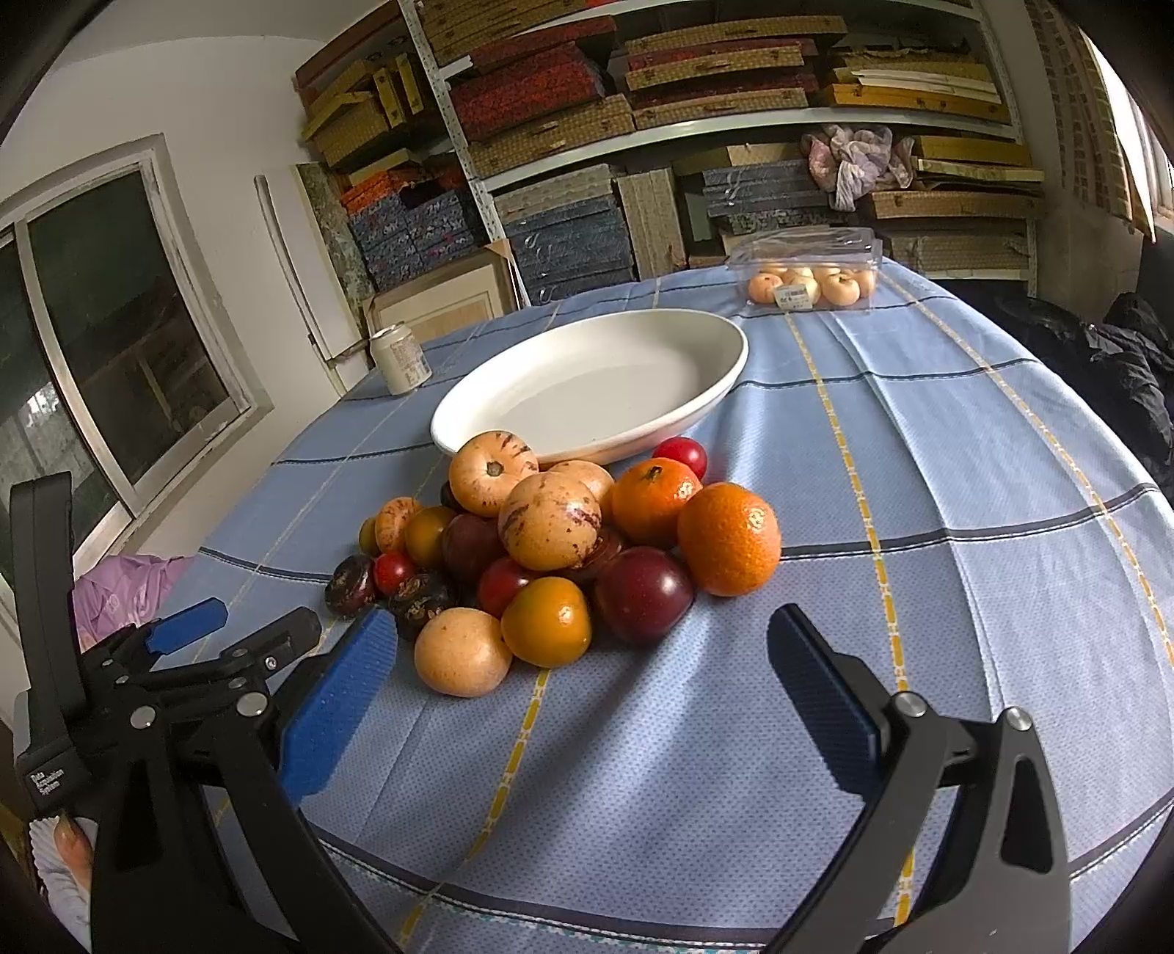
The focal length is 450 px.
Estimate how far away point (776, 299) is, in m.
0.427
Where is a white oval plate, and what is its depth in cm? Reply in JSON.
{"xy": [601, 389], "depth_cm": 38.0}
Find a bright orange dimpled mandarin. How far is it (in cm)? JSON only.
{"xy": [727, 531], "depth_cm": 16.7}
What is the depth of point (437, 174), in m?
1.455
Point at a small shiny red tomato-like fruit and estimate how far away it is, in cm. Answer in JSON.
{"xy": [679, 448], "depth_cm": 24.6}
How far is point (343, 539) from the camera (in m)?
0.327
